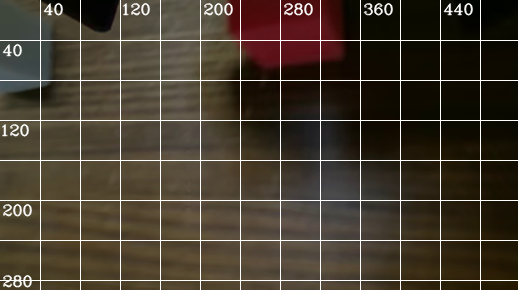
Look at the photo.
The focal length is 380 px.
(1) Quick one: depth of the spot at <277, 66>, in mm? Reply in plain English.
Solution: 120 mm.
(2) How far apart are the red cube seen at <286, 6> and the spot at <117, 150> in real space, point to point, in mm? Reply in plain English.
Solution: Straight line: 82 mm.
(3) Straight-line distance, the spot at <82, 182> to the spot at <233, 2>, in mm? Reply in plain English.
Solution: Approximately 89 mm.
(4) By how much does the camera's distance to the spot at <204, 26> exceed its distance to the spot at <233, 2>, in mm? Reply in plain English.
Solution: Estimated 35 mm.
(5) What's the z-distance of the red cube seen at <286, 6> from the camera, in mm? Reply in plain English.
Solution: Maybe 92 mm.
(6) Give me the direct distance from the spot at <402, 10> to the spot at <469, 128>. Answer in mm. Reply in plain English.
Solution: It comes to 39 mm.
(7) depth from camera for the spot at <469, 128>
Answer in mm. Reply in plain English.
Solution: Around 99 mm.
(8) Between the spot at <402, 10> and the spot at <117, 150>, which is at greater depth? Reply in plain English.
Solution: The farther one is the spot at <117, 150>.
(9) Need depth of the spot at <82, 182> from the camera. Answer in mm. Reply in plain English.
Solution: Depth: 144 mm.
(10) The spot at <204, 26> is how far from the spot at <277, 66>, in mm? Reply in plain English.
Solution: About 32 mm, straight-line.
